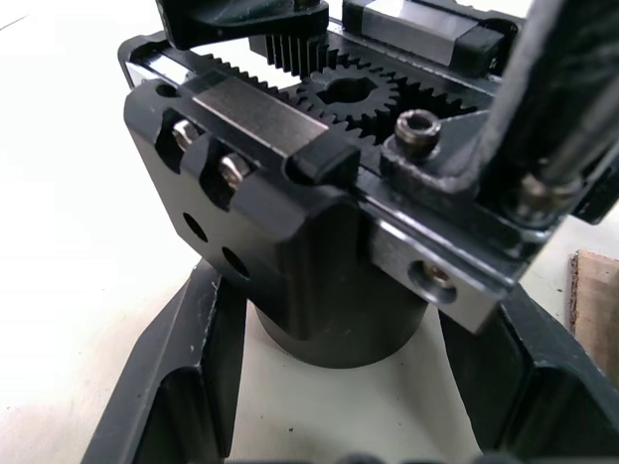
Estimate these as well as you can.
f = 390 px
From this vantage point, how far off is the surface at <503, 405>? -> 6.4 centimeters.
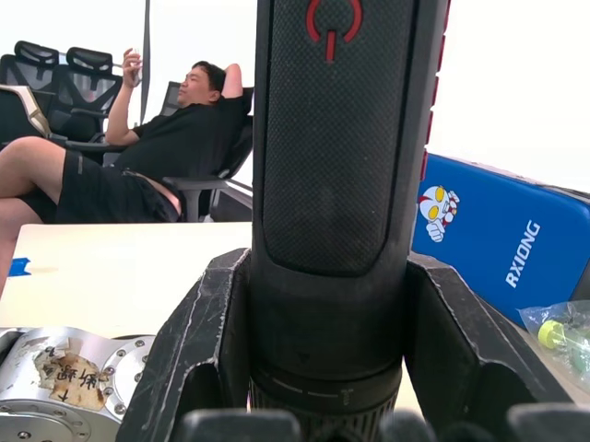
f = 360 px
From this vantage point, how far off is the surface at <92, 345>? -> 19.8 centimeters.
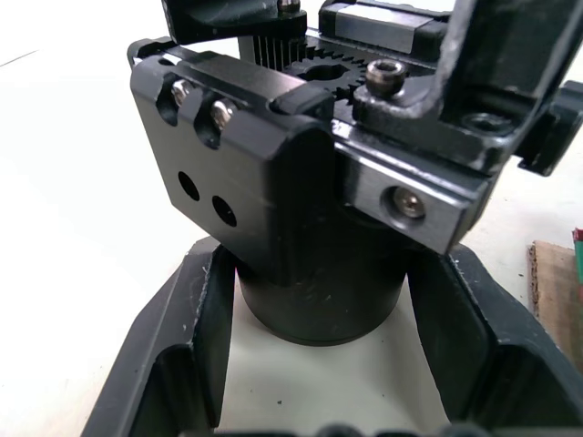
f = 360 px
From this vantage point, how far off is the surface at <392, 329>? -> 9.5 centimeters.
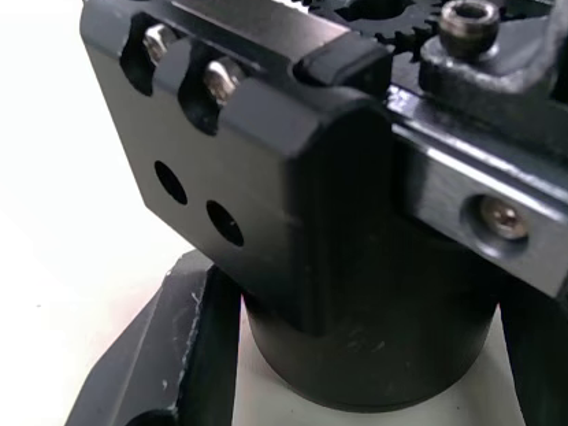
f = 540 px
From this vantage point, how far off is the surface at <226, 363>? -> 7.5 centimeters.
